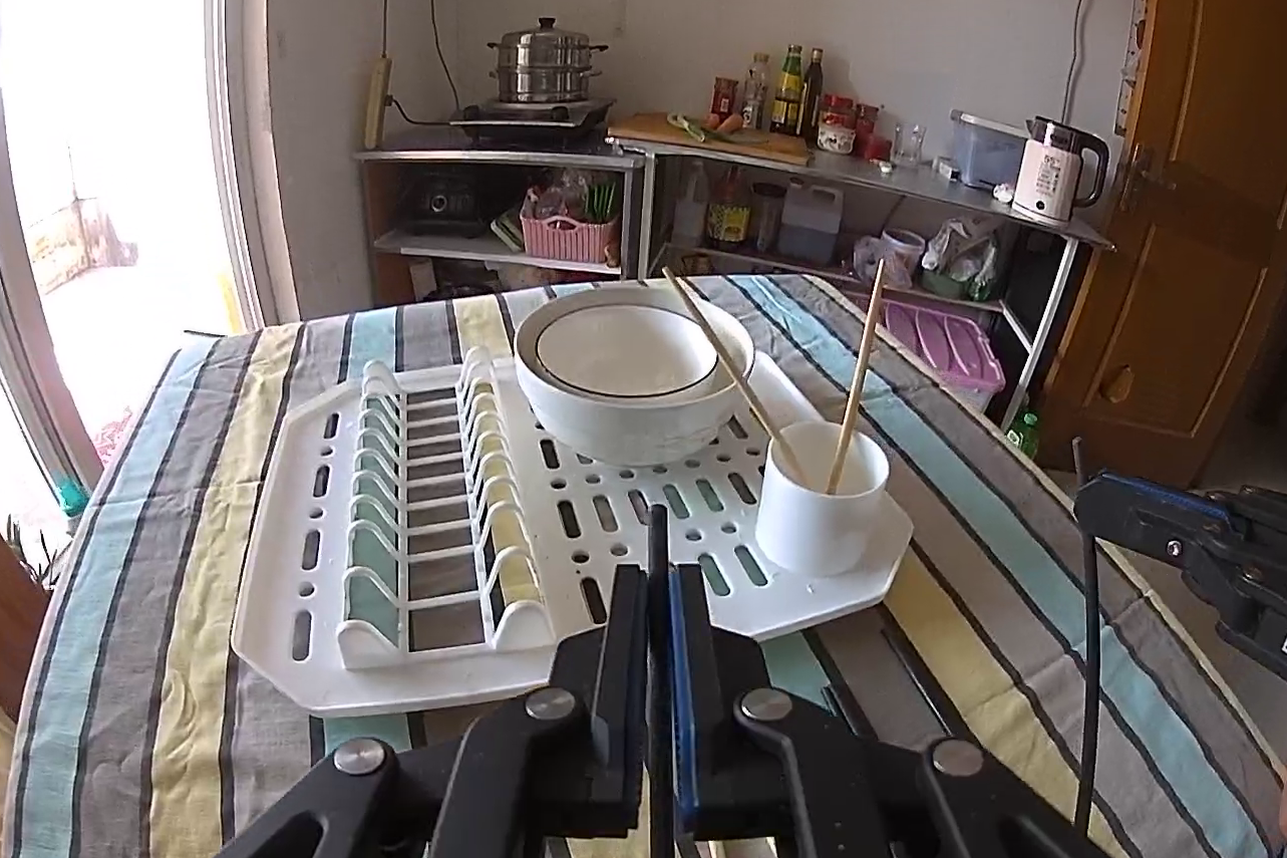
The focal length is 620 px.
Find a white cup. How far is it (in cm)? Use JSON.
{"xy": [817, 534], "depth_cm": 31.6}
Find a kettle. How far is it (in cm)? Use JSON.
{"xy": [1050, 167], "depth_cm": 107.7}
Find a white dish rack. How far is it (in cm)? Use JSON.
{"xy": [431, 543], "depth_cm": 33.8}
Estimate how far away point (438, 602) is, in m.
0.30
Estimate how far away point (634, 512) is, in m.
0.38
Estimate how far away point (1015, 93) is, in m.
1.34
